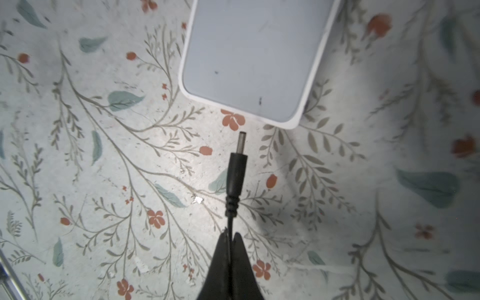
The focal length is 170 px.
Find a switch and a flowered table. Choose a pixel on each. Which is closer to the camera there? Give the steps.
Switch: pixel (255, 54), depth ≈ 8.6 cm
Flowered table: pixel (104, 155), depth ≈ 13.5 cm
Depths: 8.6 < 13.5
Closer: switch
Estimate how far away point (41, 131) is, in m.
0.144
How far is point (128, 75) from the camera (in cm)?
12.3
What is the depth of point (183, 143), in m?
0.122
